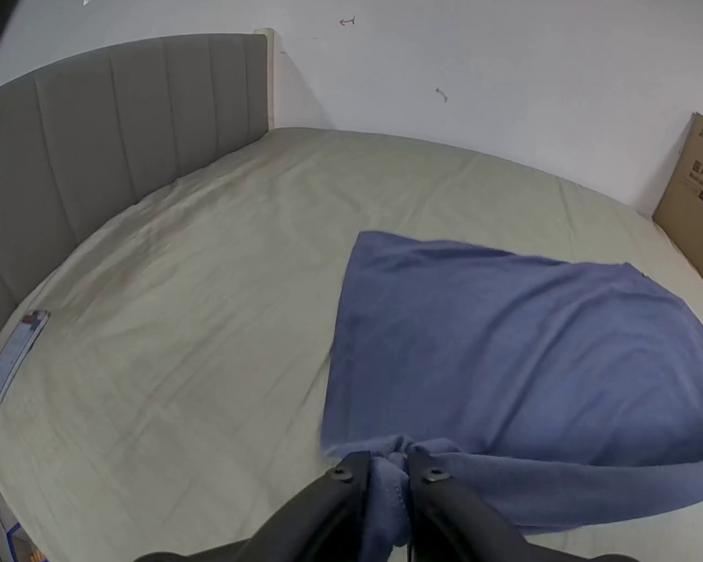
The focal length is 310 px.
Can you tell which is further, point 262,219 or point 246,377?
point 262,219

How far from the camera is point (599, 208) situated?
679 mm

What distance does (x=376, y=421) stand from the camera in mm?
220

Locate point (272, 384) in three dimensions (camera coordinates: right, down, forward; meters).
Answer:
(-0.069, 0.086, 0.245)

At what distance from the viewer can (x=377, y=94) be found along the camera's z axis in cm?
92.8

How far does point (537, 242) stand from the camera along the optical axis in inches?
17.99

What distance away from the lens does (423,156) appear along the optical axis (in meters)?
0.79

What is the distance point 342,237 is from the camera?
424 millimetres

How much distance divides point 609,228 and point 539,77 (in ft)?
1.82

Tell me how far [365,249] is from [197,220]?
29.0cm

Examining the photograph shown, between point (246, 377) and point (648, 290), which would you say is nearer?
point (246, 377)

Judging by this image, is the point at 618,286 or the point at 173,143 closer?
the point at 618,286

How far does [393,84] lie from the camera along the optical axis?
893 millimetres

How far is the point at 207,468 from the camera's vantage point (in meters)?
0.18

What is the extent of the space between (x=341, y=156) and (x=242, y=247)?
0.43 metres

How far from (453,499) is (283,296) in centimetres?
28.8

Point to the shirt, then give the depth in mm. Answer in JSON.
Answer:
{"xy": [514, 351], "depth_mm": 273}

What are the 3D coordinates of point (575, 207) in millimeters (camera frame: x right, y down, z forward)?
(569, -212, 637)
